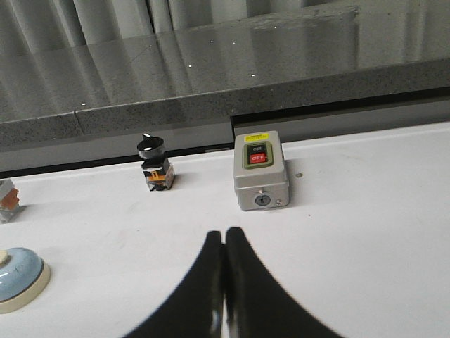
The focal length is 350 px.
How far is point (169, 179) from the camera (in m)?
0.47
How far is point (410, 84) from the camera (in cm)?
45.0
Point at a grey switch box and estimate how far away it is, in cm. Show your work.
Location: (261, 183)
Edge pixels: (233, 174), (285, 167)
Size in pixels = sqrt((285 - 233)**2 + (174 - 167)**2) = 52 px
Actual size ~ 5.6 cm
Distance from the camera = focal length * actual size / size in pixels = 350 * 5.6 / 52 = 37.7 cm
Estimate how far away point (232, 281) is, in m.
0.09
